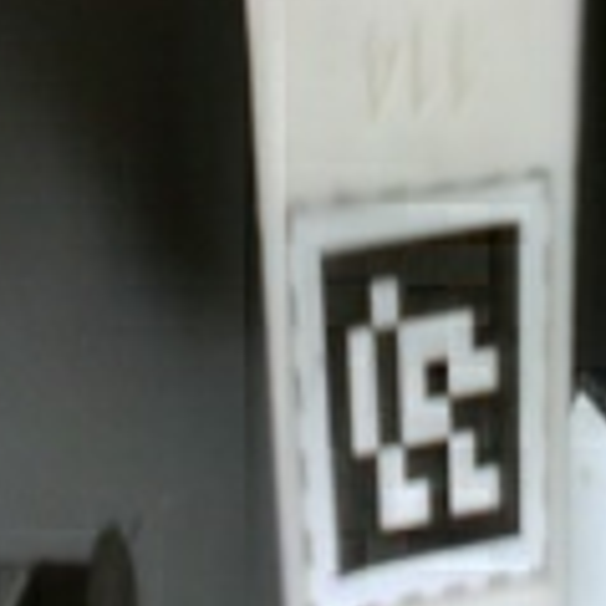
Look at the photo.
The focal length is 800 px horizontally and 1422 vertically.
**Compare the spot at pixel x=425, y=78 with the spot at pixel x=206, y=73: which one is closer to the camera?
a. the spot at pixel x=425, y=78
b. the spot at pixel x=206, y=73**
a

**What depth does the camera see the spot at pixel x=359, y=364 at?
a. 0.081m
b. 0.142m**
a

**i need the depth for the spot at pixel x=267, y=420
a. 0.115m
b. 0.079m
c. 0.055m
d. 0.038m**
a

